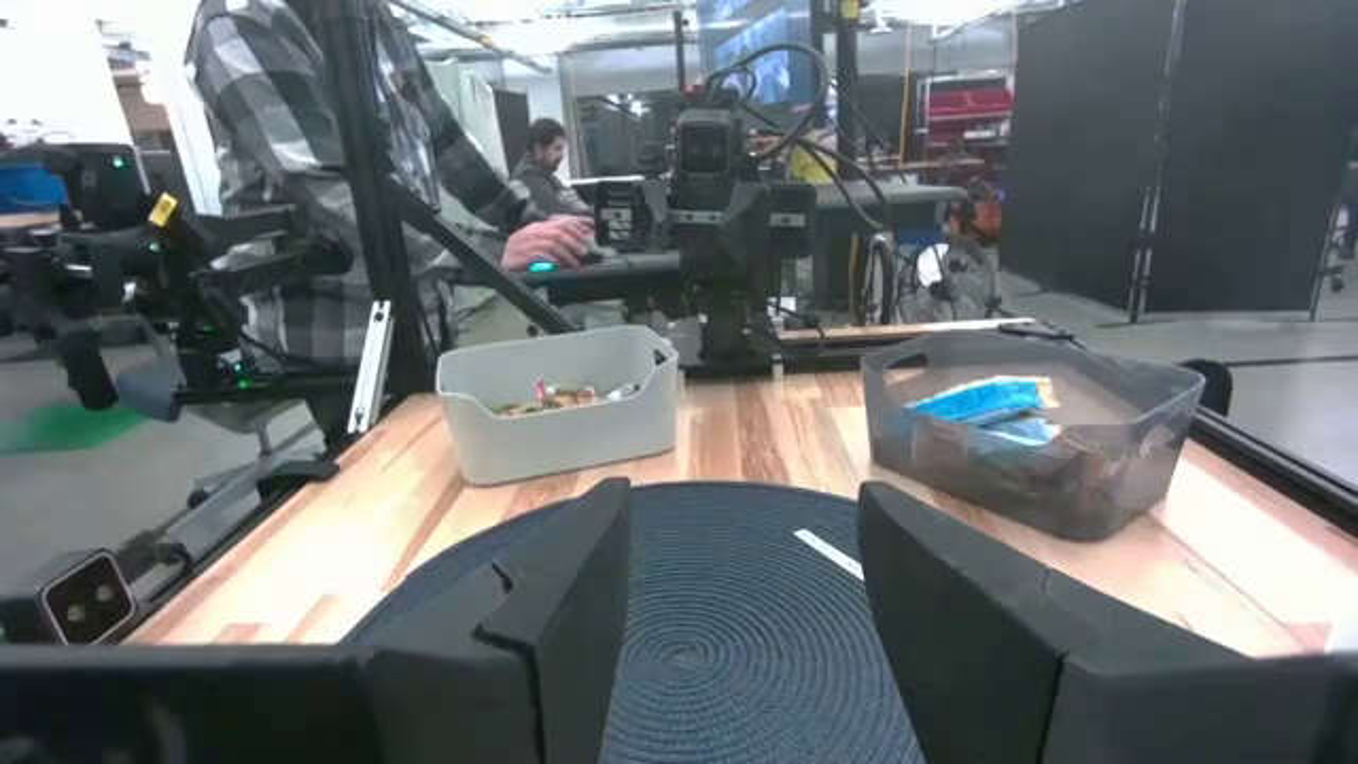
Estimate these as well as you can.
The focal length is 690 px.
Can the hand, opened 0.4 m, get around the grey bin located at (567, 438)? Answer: Yes.
